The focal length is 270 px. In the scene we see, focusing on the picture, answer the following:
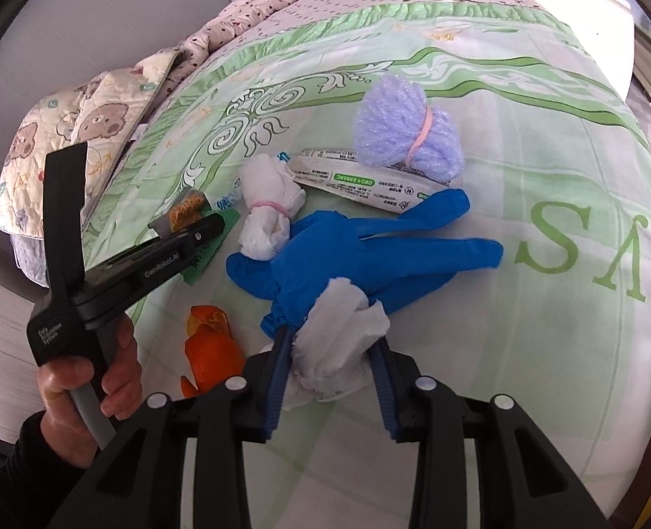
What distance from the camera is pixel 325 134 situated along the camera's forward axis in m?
0.226

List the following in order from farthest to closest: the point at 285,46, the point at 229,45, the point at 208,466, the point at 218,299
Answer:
1. the point at 229,45
2. the point at 285,46
3. the point at 218,299
4. the point at 208,466

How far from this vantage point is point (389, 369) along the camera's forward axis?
87 millimetres

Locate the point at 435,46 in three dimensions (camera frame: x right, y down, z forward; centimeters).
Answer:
(13.2, -26.5, 22.3)

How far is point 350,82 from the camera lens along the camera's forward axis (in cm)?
25.4

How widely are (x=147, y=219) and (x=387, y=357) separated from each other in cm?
36.1

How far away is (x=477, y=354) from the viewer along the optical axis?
0.107 metres

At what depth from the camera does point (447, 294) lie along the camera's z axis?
0.125 m

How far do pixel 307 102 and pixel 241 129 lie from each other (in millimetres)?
94

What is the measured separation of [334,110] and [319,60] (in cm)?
17.9

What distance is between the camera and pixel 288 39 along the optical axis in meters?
0.466

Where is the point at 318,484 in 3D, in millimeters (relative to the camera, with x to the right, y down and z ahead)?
(-4, 118, 108)

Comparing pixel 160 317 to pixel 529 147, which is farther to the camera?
pixel 160 317

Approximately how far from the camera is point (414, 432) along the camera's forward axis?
6.3 centimetres

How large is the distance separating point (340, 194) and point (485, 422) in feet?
0.504

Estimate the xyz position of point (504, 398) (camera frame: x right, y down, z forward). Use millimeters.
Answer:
(57, 43, 64)

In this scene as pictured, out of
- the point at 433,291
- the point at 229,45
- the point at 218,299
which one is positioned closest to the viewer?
the point at 433,291

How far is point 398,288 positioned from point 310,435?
9.1 cm

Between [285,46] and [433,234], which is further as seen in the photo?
[285,46]

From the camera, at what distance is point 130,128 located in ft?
1.897

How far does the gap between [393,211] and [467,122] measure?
0.335ft

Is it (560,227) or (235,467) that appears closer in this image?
(235,467)

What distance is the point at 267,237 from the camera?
156 mm
